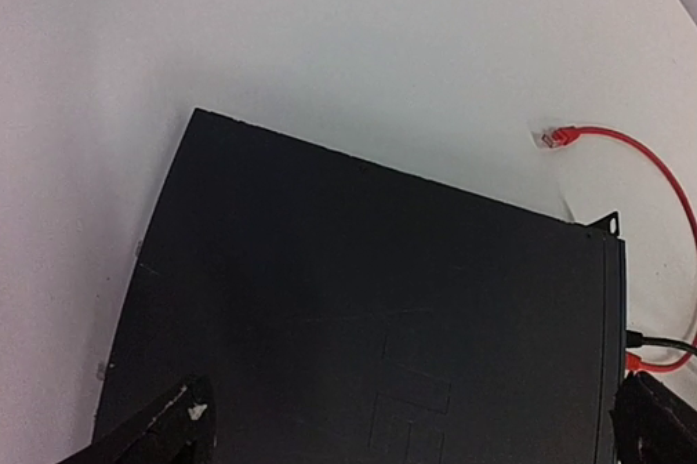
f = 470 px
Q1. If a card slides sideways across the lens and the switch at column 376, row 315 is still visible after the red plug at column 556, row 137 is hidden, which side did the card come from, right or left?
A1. right

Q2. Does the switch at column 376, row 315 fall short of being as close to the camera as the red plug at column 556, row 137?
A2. no

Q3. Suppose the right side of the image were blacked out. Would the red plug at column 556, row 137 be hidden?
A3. yes

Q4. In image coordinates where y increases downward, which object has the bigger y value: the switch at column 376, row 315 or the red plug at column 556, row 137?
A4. the switch

